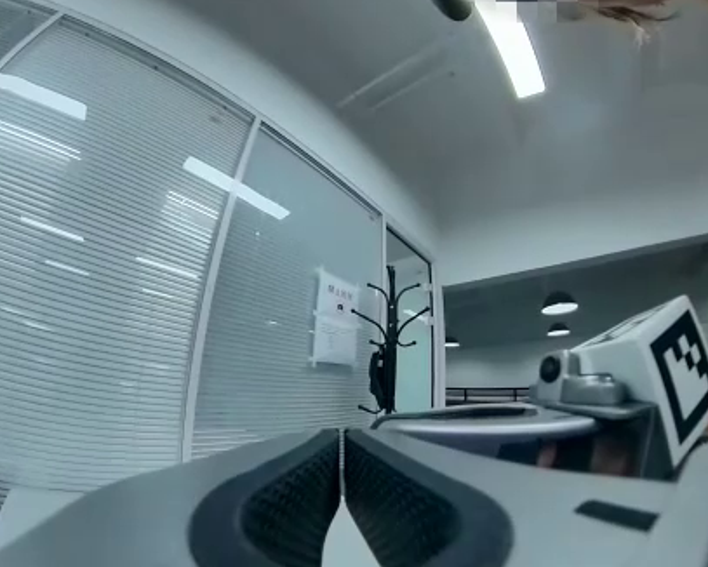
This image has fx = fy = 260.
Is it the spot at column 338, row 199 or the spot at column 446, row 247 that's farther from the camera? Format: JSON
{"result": "spot at column 446, row 247"}

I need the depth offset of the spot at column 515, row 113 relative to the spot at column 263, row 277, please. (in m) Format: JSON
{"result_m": 1.09}

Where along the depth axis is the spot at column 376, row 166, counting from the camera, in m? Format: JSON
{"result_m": 1.98}

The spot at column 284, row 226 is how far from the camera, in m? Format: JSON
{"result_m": 1.18}

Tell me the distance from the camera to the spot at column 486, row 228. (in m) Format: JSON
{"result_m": 2.37}

